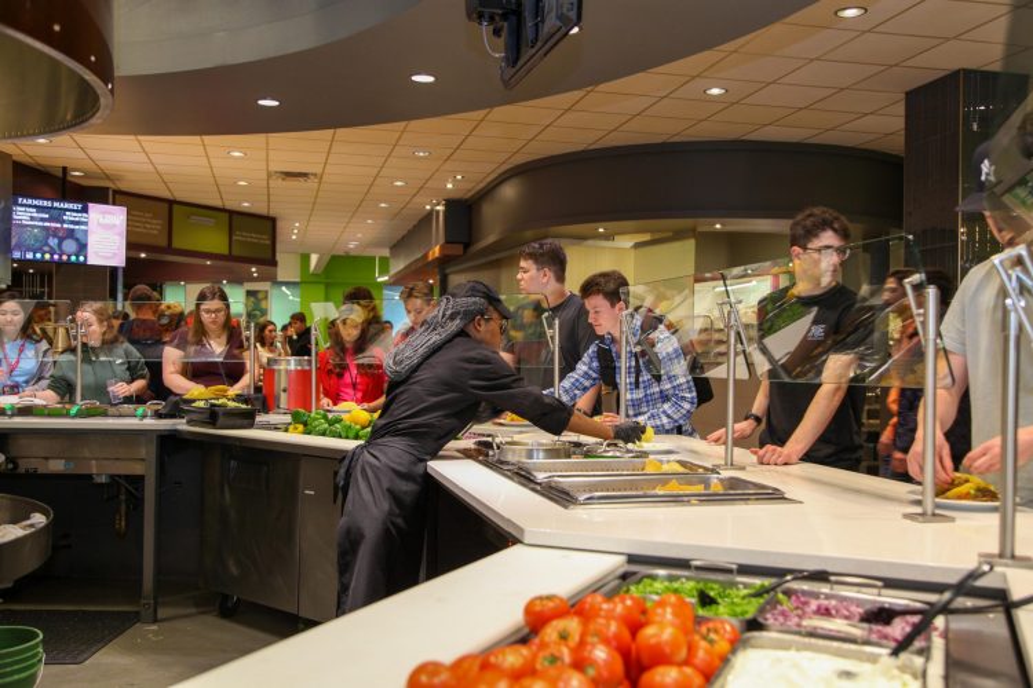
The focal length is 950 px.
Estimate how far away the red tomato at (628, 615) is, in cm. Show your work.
Edge pixels: (631, 594), (631, 633)
Real size ≈ 5.1 cm
Size in pixels = 633 − 594 = 39 px
Distance from the camera = focal length × real size / size in pixels = 950 × 5.1 / 39 = 124.2 cm
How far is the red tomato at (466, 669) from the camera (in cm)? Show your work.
Edge pixels: (466, 654), (466, 687)
Real size ≈ 3.7 cm
Size in pixels = 687 − 654 = 33 px
Distance from the camera = focal length × real size / size in pixels = 950 × 3.7 / 33 = 106.5 cm
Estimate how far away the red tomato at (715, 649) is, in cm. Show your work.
Edge pixels: (695, 635), (727, 657)
Real size ≈ 4.9 cm
Size in pixels = √((727 − 695)² + (657 − 635)²) = 39 px
Distance from the camera = focal length × real size / size in pixels = 950 × 4.9 / 39 = 119.4 cm
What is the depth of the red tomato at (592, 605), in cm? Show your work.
Edge pixels: (596, 592), (584, 618)
Real size ≈ 3.8 cm
Size in pixels = √((596 − 584)² + (618 − 592)²) = 29 px
Distance from the camera = focal length × real size / size in pixels = 950 × 3.8 / 29 = 124.5 cm
